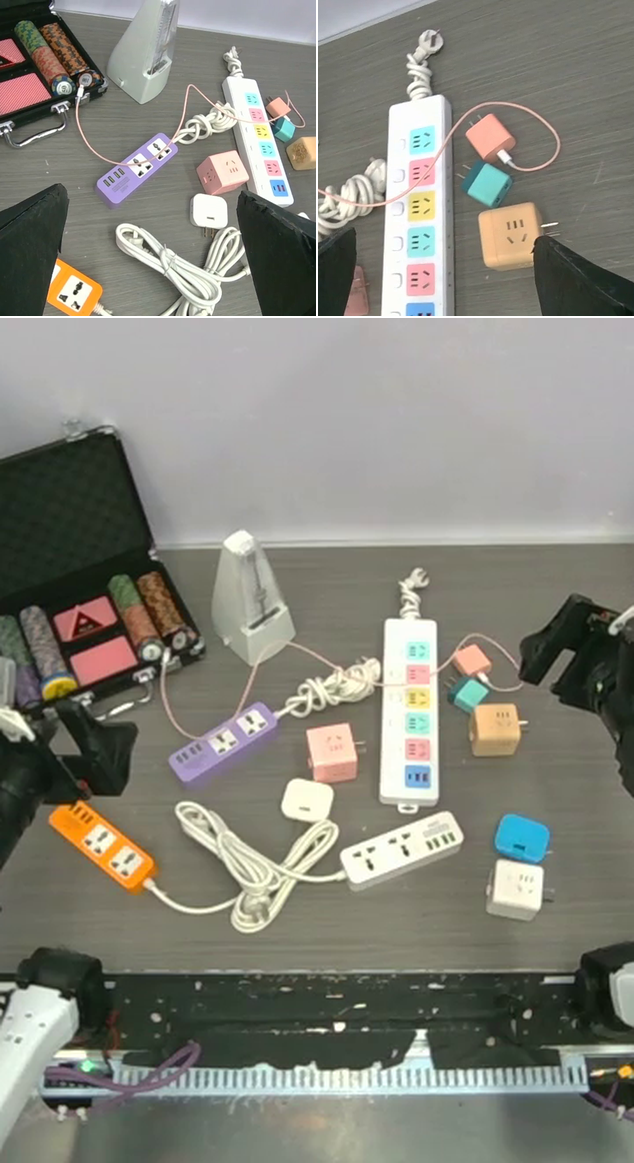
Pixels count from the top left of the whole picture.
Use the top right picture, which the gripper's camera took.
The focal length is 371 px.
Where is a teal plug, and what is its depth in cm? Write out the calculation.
Location: (484, 183)
Endpoints: (468, 173), (505, 194)
Size in the image = √((505 − 468)² + (194 − 173)²) = 43 px
True size ≈ 4.8 cm
Distance from the camera = focal length × true size ÷ size in the image = 371 × 4.8 ÷ 43 = 41.4 cm
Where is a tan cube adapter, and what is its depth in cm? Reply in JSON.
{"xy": [510, 237], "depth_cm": 35.4}
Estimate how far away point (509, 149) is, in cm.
44.0
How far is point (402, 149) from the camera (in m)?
0.460
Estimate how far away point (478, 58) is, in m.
0.493
